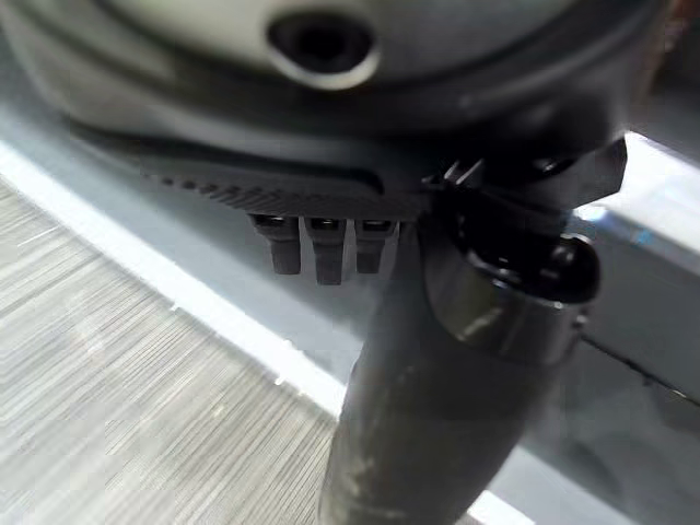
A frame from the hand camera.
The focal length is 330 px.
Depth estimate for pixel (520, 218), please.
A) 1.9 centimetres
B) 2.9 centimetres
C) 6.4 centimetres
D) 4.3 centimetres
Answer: C
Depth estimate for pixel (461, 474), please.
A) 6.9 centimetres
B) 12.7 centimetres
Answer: A
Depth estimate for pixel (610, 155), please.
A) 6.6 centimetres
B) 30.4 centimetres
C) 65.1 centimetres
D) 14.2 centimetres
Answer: A
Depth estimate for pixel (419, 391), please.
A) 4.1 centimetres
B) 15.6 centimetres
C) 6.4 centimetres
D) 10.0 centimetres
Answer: C
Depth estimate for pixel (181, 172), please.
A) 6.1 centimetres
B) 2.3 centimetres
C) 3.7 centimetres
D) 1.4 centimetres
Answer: A
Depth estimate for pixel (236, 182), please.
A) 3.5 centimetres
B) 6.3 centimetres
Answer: B
